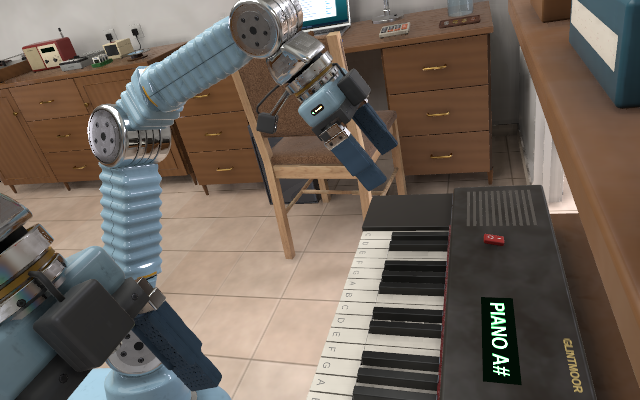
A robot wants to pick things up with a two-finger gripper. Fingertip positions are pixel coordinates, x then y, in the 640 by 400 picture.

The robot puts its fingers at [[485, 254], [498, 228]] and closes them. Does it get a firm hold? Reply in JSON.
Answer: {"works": true}

